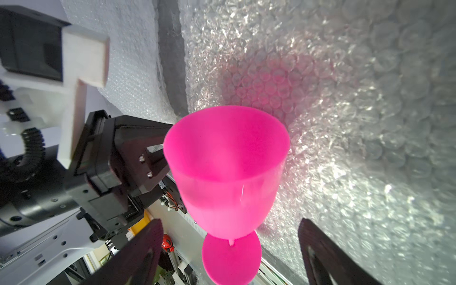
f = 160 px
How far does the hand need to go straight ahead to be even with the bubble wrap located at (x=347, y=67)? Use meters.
0.034 meters
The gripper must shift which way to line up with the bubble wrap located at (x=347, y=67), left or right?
right
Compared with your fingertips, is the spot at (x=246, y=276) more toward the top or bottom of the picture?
bottom
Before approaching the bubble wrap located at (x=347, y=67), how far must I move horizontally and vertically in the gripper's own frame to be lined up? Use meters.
right 0.065 meters / up 0.081 meters
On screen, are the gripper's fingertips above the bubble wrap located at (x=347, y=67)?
no
